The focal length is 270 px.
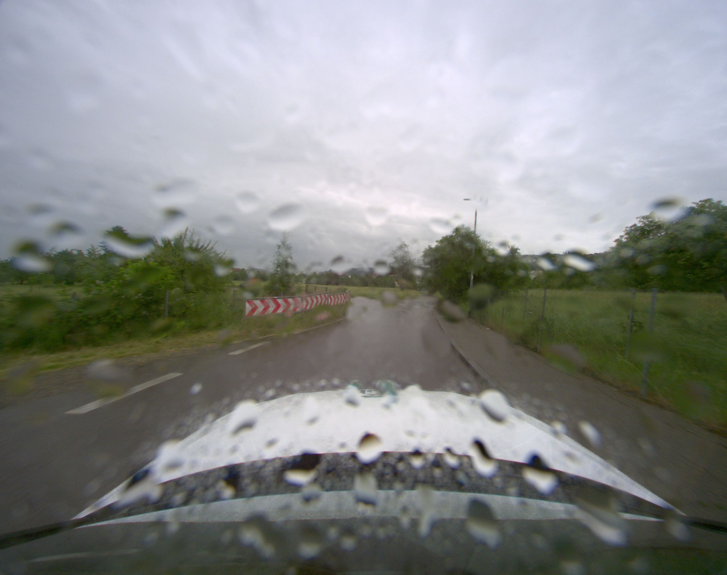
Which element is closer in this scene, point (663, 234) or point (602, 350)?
point (602, 350)

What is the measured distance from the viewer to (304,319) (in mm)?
11235

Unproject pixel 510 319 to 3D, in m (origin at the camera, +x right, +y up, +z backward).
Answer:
(4.33, -1.00, -8.31)

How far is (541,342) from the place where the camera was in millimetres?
6472

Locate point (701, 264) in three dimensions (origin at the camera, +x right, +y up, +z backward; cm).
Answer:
(685, 44, -559)

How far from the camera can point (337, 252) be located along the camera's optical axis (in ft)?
114

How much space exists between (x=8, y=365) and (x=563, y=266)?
6379 cm

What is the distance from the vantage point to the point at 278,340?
783cm

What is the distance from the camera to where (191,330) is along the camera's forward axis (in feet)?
27.2

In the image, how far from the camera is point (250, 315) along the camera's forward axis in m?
9.08

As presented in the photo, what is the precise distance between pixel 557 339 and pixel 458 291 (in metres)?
13.9

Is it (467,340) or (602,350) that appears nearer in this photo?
(602,350)

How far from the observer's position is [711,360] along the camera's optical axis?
4548 mm

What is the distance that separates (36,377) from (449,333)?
30.6ft

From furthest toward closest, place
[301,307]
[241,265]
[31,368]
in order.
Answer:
[301,307], [241,265], [31,368]

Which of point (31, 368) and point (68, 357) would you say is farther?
point (68, 357)

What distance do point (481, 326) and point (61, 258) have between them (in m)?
86.2

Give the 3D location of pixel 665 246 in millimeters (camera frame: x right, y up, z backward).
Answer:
(6684, 886, -6131)

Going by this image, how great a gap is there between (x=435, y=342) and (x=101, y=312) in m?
8.97

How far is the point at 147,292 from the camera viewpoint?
801cm

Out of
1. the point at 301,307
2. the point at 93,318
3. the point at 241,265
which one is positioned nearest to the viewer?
the point at 93,318

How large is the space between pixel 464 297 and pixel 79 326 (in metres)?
19.4

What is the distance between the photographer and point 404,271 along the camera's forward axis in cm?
5387
